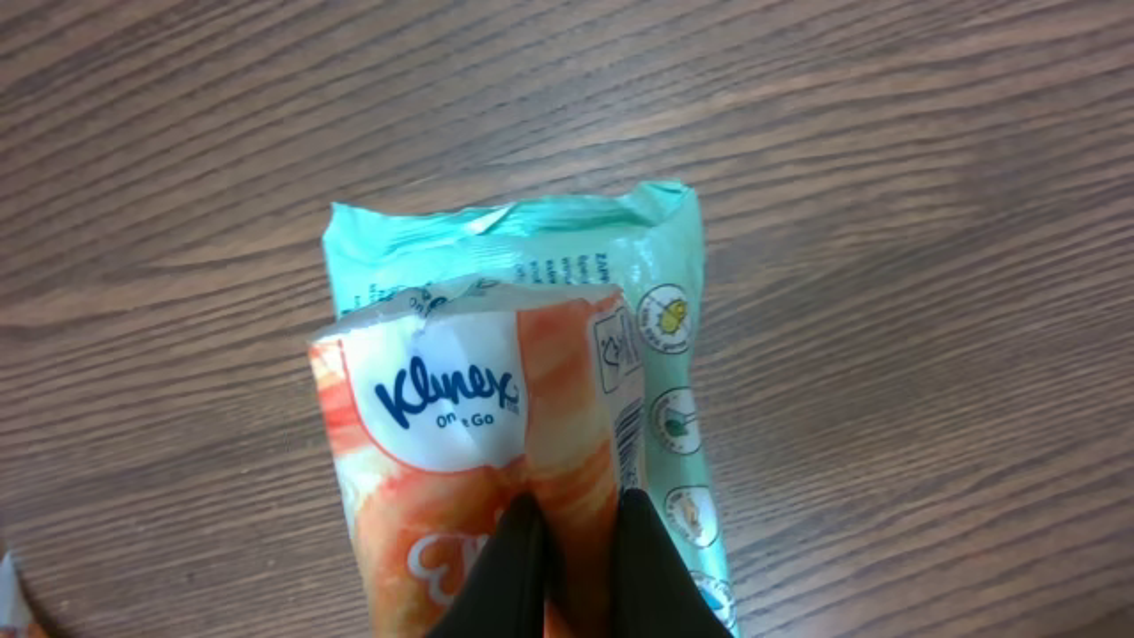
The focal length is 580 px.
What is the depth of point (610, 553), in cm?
8.3
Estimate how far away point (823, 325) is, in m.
0.22
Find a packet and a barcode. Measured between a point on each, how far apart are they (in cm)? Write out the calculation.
Packet: at (479, 374), depth ≈ 8.3 cm
Barcode: at (628, 426), depth ≈ 9.4 cm
Difference across the image ≈ 2.4 cm
Depth difference = 9.4 - 8.3 = 1.1 cm
Distance = √(difference across the image² + depth difference²) = √(2.4² + 1.1²) = 2.6 cm
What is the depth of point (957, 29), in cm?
21.0
